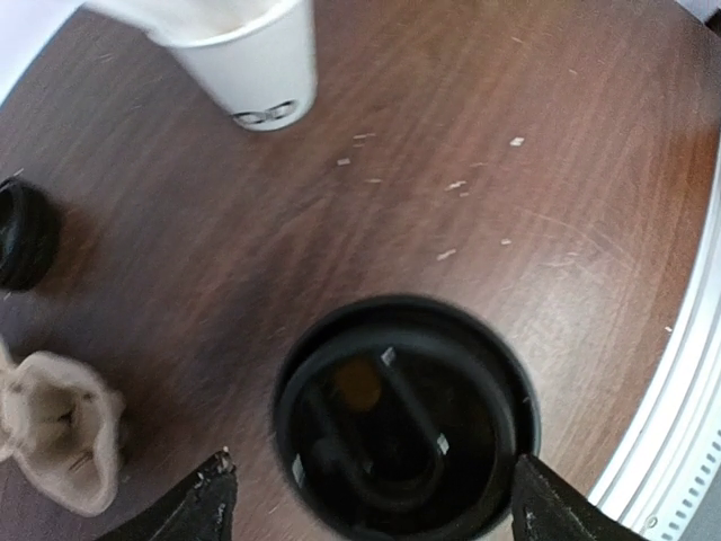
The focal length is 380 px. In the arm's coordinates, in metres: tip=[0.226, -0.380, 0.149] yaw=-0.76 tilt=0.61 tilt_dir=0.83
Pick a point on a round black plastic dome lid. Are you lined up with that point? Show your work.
Round black plastic dome lid: at (407, 410)
Going straight down, the gripper lands at: (375, 468)
Offset right in the image ≈ 0.009 m
Offset up in the image ≈ 0.018 m
Image right, in the arm's axes = (cos(yaw), sin(yaw)) = (cos(-0.76), sin(-0.76)) = (0.725, -0.689)
Image up, in the arm's axes = (-sin(yaw), cos(yaw)) = (0.689, 0.725)
Move = offset right * image right + offset up * image up = 0.009 * (0.725, -0.689) + 0.018 * (0.689, 0.725) = (0.019, 0.007) m
Goal = tip + move = (0.226, -0.380) + (0.019, 0.007) = (0.245, -0.373) m
Distance to move = sqrt(0.019^2 + 0.007^2) = 0.02025 m
Lined up (within 0.02 m)? 0.02025 >= 0.02, so no
